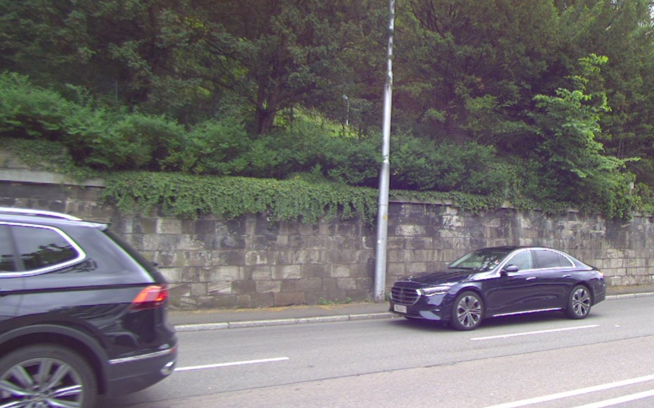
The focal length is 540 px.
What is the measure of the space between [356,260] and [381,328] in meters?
3.60

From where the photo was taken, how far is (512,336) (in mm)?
8061

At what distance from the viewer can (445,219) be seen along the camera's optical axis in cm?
1383

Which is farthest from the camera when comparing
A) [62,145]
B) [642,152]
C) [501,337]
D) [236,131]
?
[642,152]

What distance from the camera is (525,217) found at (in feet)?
49.8

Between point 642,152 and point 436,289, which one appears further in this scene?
point 642,152

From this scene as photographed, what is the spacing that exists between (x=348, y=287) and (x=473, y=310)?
375 centimetres

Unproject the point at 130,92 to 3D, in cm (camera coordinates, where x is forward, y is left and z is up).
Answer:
(1530, 507, 279)

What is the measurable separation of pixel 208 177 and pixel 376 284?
171 inches

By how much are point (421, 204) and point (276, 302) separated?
4425 mm

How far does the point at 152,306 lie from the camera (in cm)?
470

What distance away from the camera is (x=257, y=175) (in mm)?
11898

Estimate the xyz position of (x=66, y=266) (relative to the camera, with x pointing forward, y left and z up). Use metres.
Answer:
(4.25, 1.89, -0.45)

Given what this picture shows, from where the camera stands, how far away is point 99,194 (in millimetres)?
10528

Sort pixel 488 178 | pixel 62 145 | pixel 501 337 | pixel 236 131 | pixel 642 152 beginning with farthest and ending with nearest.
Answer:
pixel 642 152 → pixel 488 178 → pixel 236 131 → pixel 62 145 → pixel 501 337

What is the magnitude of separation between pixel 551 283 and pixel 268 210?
601 centimetres

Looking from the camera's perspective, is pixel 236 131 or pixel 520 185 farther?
pixel 520 185

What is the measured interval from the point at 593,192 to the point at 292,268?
1050 cm

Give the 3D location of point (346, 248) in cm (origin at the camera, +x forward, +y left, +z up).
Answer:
(1251, -47, -98)

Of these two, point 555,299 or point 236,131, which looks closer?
point 555,299

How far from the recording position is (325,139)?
12714 mm

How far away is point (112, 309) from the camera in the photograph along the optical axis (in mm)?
4324

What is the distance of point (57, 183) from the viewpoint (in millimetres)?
10394
